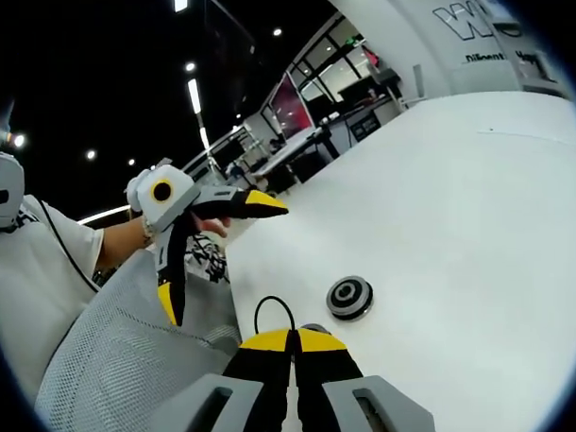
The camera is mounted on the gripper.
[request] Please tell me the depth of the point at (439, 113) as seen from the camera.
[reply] Around 426 millimetres.
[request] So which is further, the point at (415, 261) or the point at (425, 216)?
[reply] The point at (425, 216), I'd say.
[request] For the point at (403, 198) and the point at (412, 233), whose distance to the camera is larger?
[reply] It would be the point at (403, 198).
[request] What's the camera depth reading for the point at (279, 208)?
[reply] The camera is 214 millimetres from the point at (279, 208).
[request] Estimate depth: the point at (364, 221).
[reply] Looks like 269 millimetres.
